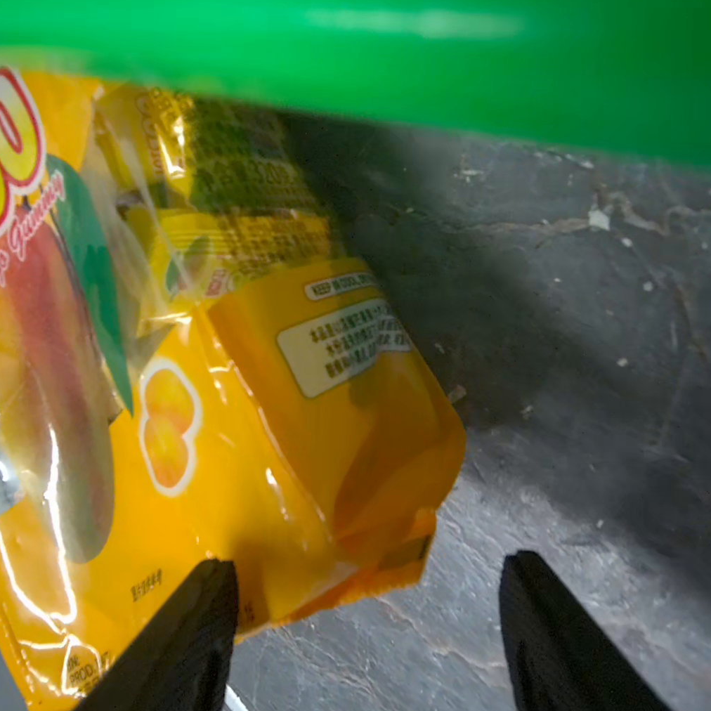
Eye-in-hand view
Measured from the fingertips in the gripper frame, the yellow-orange candy bag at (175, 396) lies four centimetres left, three centimetres up and two centimetres forward.
